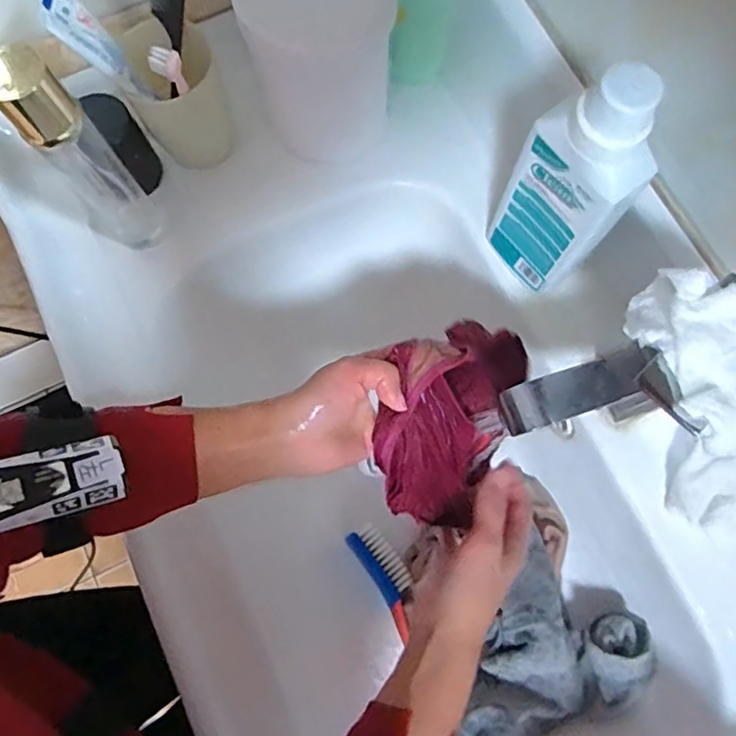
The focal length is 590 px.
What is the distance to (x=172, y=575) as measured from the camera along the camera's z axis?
0.511 meters

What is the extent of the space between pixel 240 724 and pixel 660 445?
1.287 ft

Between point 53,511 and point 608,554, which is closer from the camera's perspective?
point 53,511

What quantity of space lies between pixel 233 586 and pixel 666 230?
17.79 inches

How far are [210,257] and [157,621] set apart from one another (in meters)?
0.310

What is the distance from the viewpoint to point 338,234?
1.723ft

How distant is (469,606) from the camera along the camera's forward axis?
1.174 feet

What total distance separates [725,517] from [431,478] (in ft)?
0.706

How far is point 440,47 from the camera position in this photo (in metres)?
0.495

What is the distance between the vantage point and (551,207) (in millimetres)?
404

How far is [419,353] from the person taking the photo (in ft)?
1.236

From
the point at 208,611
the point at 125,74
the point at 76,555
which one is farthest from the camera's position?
the point at 76,555

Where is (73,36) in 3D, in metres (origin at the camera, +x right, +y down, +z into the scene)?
(-0.192, -0.216, 0.384)

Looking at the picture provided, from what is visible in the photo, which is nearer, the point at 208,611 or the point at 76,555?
the point at 208,611

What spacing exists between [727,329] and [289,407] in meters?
0.244

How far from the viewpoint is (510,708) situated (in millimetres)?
460

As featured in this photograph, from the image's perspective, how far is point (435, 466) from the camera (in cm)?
39.6

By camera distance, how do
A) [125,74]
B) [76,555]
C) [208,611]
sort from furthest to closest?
[76,555] → [208,611] → [125,74]

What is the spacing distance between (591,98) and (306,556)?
417mm

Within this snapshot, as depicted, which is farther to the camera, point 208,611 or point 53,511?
point 208,611

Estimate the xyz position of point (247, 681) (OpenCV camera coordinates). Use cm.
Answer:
(-9.9, 25.7, 48.5)

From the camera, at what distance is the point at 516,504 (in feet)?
1.391

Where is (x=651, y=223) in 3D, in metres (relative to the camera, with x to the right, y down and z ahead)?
(0.207, -0.106, 0.433)
